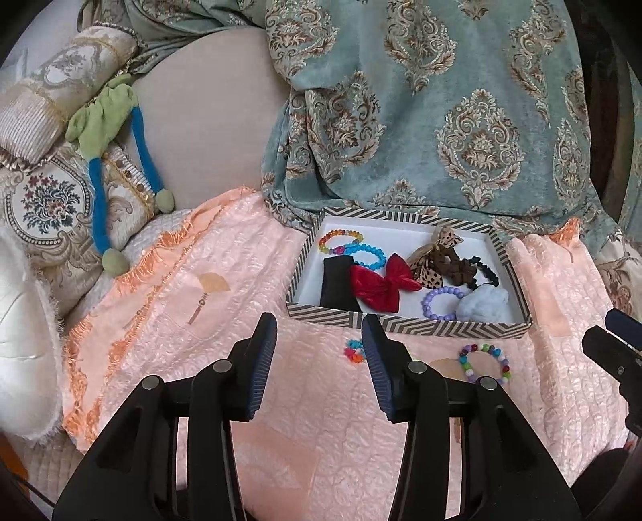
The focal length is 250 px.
Prompt: What is the distance between the camera and the point at (277,77), in meters?
Response: 0.436 m.

Prompt: What's nearer the camera in this picture, the point at (371,322) or the point at (436,111)?
Response: The point at (371,322).

Prompt: If I'm looking through this camera, how far away is the point at (325,384), in meters?
Response: 0.241 m.

Prompt: Less than 0.15 m from the camera: is that where the point at (380,73) is? Write 1 for yes and 0 for no.
Response: 0

Prompt: What is the depth value of the point at (165,165), in meters?
Response: 0.605 m.

Prompt: In the actual world, the point at (325,384) is how far from the point at (486,231), in meters?
Response: 0.399 m.

